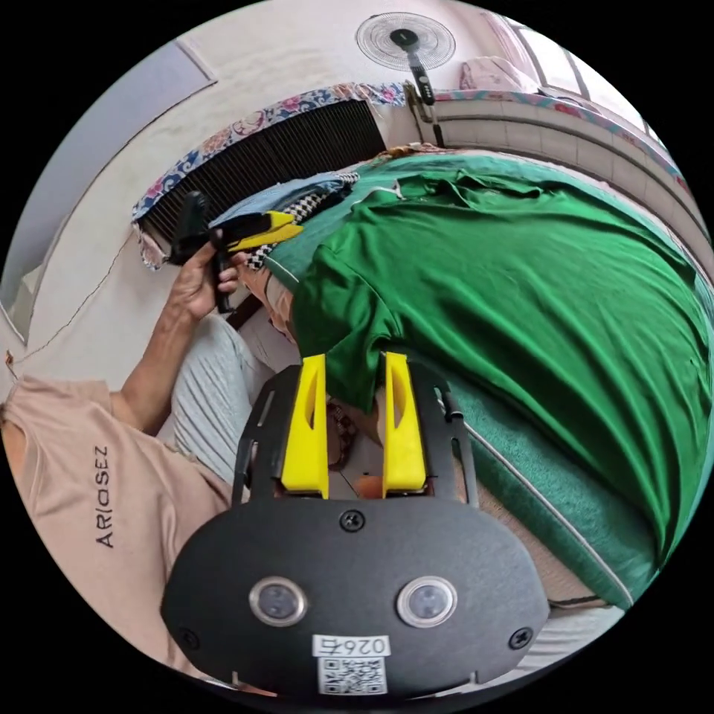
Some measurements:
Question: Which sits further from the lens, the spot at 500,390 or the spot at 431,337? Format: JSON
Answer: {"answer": "spot at 431,337"}

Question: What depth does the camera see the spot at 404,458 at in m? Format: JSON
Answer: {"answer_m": 0.065}

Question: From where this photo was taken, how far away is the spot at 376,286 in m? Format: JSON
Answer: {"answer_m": 0.259}

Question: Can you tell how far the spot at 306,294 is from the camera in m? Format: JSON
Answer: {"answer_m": 0.318}

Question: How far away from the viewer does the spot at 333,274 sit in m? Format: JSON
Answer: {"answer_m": 0.283}

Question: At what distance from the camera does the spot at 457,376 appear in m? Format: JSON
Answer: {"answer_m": 0.188}

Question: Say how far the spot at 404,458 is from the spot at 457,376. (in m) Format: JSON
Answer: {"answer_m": 0.148}

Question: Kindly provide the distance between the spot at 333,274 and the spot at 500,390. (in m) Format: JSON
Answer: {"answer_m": 0.252}

